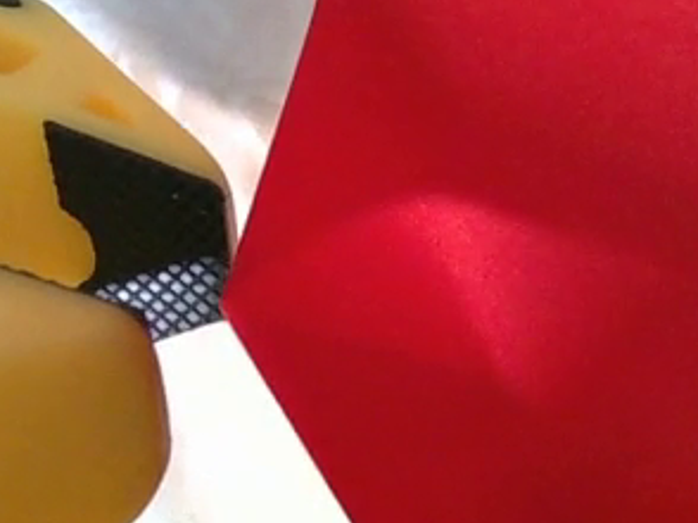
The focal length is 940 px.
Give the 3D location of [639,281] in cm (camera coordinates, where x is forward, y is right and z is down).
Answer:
(7.9, 2.5, 0.2)

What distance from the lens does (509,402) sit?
0.09m

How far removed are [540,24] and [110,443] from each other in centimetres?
4.8

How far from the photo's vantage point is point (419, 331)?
9.9 cm

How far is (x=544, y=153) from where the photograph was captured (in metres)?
0.08

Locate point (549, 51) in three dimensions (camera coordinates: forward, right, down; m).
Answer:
(0.080, 0.017, -0.018)

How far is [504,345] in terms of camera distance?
3.64 inches

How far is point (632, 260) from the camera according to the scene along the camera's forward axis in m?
0.08

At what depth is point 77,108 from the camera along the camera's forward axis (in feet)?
0.28

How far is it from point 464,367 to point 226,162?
0.178 ft

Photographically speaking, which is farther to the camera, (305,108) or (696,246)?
(305,108)

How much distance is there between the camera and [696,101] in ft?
0.23

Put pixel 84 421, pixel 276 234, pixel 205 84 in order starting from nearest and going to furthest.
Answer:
pixel 84 421, pixel 276 234, pixel 205 84

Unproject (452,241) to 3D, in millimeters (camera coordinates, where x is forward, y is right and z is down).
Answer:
(94, 11, -2)

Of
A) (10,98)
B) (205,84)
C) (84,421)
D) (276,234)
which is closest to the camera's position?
(84,421)

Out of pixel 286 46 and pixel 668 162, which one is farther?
pixel 286 46

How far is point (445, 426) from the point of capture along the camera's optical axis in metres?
0.10

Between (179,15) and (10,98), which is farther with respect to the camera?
(179,15)

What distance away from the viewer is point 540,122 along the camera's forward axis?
0.270 feet

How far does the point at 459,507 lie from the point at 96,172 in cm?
5.2

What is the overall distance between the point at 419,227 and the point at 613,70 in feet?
0.09
